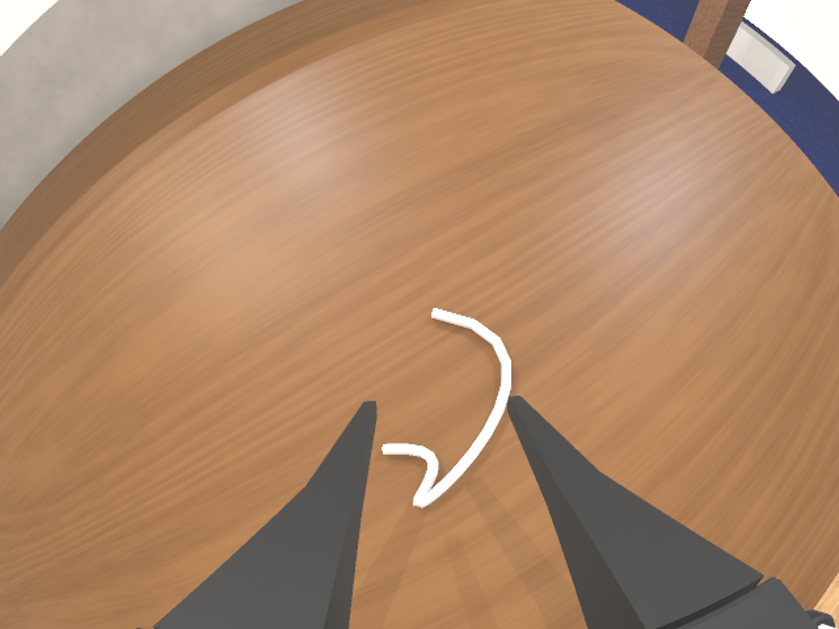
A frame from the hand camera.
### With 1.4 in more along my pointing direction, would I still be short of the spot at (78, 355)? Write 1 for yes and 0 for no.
1

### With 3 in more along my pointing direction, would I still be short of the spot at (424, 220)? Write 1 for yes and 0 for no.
1

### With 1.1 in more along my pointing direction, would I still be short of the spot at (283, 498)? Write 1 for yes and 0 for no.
0

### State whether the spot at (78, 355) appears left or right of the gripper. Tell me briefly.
Left.

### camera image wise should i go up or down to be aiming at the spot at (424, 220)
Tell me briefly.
Needs to go up.

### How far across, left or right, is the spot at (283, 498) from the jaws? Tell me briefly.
3.4 in to the left.

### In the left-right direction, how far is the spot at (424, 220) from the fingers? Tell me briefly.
About 0.2 in to the left.

